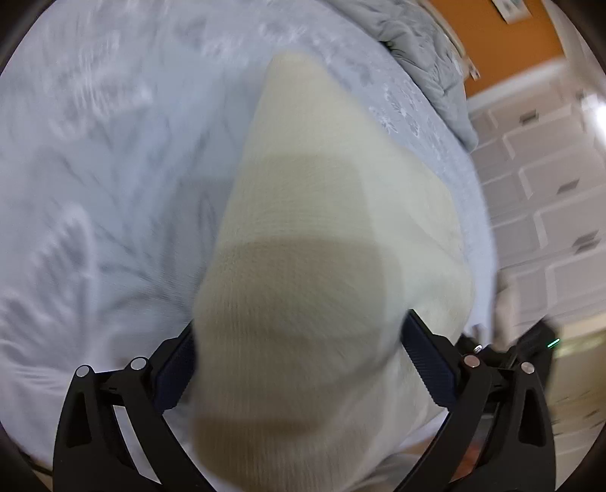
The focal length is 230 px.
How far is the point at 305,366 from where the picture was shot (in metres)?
0.077

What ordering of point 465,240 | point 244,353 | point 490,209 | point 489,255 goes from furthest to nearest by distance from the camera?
point 490,209, point 489,255, point 465,240, point 244,353

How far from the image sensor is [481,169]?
1.583m

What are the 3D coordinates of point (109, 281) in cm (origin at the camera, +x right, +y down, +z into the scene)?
(-9.9, 1.8, 9.0)

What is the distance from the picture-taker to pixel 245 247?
86mm

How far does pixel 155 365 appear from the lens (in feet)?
0.199

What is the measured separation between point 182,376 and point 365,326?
7.7 cm

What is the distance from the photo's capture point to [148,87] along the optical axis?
0.118 meters

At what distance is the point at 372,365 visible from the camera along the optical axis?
0.092 m

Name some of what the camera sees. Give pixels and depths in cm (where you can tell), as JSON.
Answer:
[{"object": "butterfly-print bedspread", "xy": [114, 159], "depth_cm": 10.0}, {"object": "cream folded garment", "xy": [322, 246], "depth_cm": 8.8}, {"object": "grey duvet", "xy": [428, 57]}]

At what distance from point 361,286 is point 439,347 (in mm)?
41

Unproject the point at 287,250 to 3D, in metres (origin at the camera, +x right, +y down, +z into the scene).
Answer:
(-0.005, 0.001, 0.085)

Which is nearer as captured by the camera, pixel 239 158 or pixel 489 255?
pixel 239 158

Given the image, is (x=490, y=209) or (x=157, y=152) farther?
(x=490, y=209)

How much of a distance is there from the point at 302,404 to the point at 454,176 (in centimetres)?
70.6

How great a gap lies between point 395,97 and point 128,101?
532 millimetres

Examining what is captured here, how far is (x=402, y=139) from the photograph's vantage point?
35.2 centimetres

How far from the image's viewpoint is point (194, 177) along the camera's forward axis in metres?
0.132
